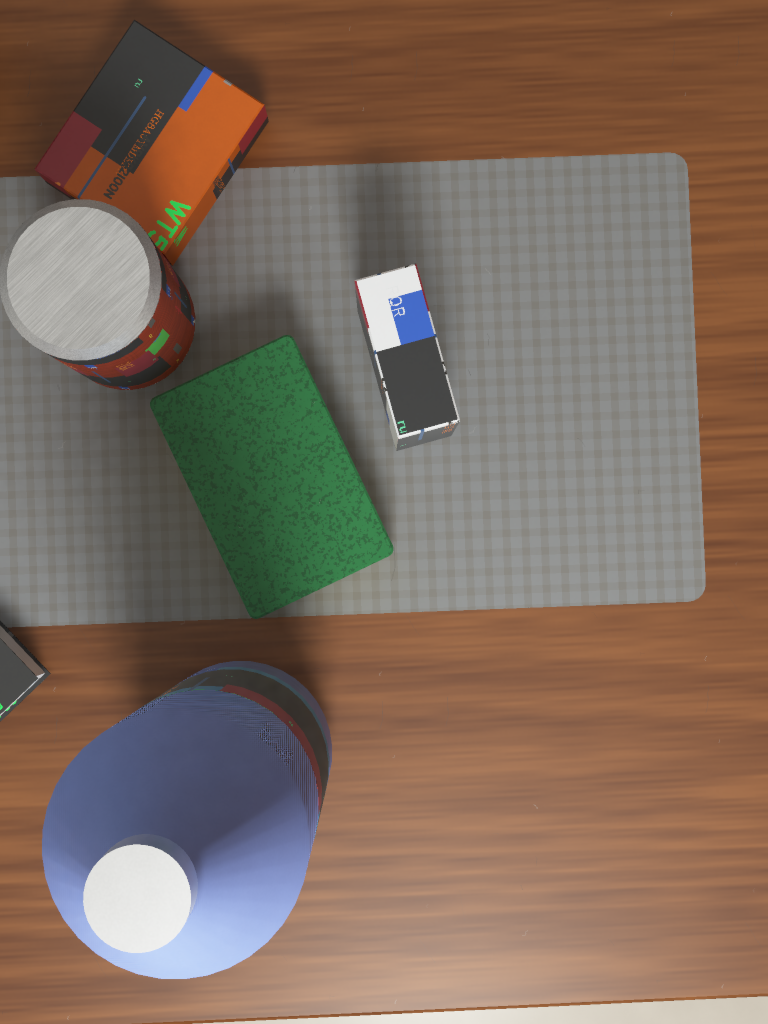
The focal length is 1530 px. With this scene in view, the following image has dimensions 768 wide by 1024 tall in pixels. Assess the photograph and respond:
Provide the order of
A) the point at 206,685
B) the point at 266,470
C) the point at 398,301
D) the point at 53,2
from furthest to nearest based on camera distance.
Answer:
the point at 53,2 > the point at 266,470 > the point at 398,301 > the point at 206,685

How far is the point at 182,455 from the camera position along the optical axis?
2.297 feet

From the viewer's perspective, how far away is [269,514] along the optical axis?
69.9 cm

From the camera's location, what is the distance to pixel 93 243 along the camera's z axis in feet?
2.03

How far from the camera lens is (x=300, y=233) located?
0.74 m

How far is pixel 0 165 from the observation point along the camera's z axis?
74.4 cm

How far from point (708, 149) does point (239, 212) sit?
0.23 metres

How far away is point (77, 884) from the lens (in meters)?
0.47

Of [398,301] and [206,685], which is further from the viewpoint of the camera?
[398,301]

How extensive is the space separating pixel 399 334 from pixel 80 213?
0.463ft

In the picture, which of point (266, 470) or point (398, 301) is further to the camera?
point (266, 470)

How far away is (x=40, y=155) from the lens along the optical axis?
2.441 feet

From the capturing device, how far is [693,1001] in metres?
1.41

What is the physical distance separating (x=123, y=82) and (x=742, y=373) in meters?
0.33

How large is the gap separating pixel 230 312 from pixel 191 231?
43 mm

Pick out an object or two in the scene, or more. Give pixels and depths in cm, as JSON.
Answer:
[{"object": "bottle", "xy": [191, 822], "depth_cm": 45.8}, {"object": "can", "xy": [97, 294], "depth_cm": 61.9}]

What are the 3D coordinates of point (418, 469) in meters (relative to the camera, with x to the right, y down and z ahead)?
(0.017, -0.021, 0.740)

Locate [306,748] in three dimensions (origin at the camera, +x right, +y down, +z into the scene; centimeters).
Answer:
(-3.0, 9.1, 59.1)
